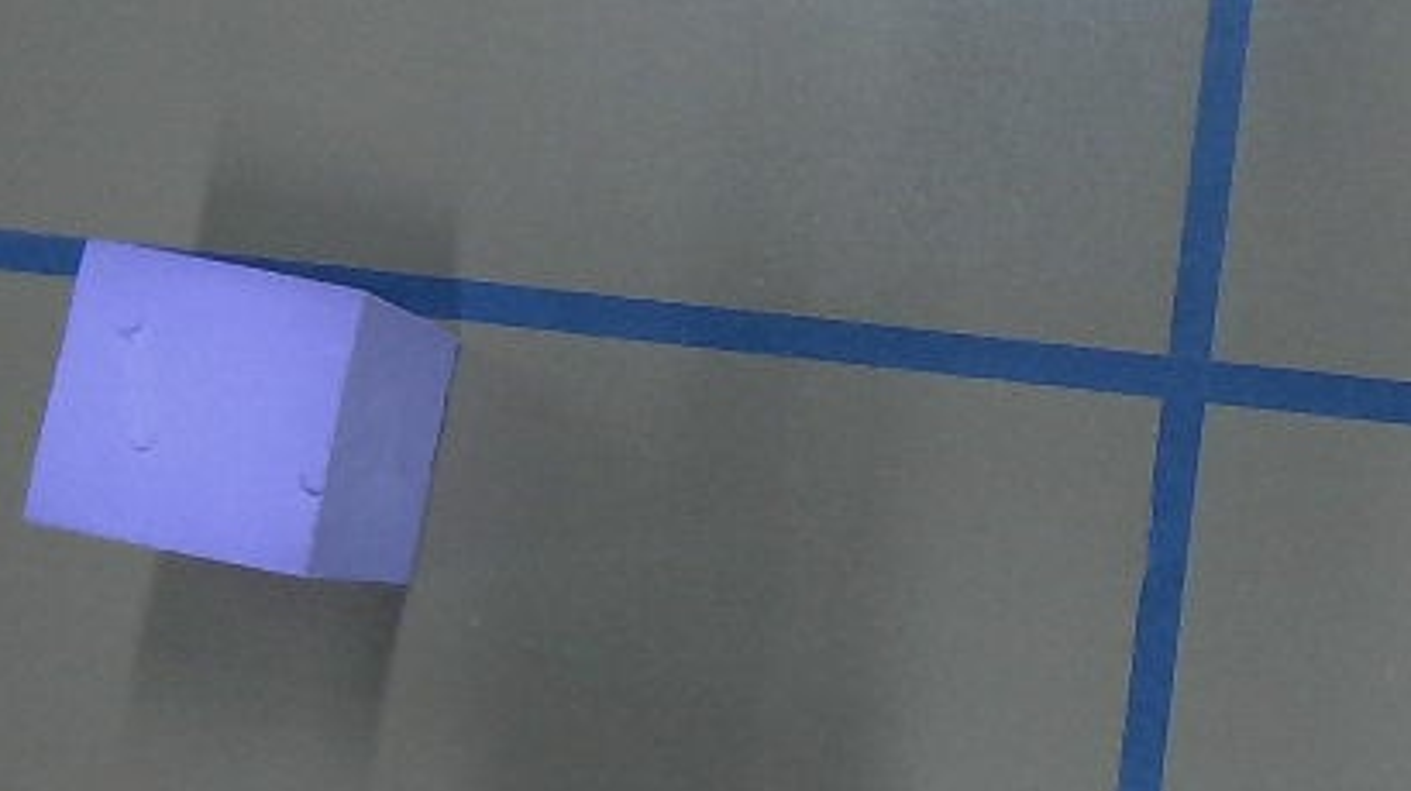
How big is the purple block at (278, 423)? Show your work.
Real size ≈ 8.1 cm
Opposite edges: (58, 379), (433, 454)
Size in the image = √((433 - 58)² + (454 - 379)²) = 382 px
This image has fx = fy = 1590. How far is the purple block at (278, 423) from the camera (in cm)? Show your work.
Distance from the camera = focal length × real size / size in the image = 1590 × 8.1 / 382 = 33.7 cm
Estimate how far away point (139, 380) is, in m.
0.328
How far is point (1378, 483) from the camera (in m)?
0.372
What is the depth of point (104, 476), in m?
0.327
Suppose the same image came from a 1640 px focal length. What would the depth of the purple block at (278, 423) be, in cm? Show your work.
Distance from the camera = focal length × real size / size in the image = 1640 × 8.1 / 382 = 34.8 cm
